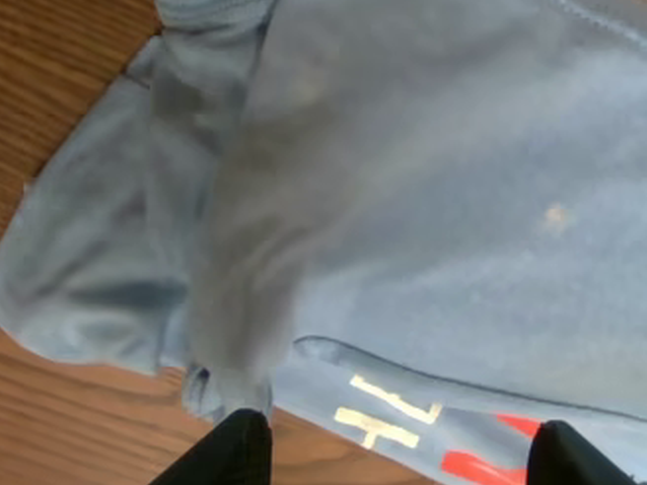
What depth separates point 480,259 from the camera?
0.200m

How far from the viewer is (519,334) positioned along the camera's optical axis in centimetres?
21.1

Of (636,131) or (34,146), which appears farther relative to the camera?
(34,146)

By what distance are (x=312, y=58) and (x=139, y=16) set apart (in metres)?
0.048

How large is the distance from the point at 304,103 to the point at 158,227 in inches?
2.45

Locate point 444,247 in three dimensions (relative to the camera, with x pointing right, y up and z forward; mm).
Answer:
(39, -2, 200)

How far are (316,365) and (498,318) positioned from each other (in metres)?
0.065

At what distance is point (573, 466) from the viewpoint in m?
0.073

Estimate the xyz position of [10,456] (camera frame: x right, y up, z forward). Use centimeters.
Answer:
(-11.9, -8.2, 26.5)

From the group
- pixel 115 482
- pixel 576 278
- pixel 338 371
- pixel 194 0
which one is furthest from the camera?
pixel 115 482

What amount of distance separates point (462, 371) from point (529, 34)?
0.115 metres

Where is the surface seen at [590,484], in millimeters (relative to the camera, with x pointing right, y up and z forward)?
(30, -27, 68)

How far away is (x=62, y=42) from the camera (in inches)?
7.33

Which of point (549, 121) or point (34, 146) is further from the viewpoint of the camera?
point (34, 146)

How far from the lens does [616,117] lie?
0.175 metres

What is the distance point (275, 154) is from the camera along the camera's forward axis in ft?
0.636

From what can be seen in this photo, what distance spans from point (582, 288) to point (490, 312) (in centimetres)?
3.1

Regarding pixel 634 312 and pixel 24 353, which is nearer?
pixel 634 312

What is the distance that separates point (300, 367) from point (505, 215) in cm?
8.9

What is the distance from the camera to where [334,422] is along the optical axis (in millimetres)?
239

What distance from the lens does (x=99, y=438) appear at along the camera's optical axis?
256mm

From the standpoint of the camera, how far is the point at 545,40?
0.168m

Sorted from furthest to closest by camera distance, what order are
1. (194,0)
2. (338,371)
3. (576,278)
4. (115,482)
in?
1. (115,482)
2. (338,371)
3. (576,278)
4. (194,0)
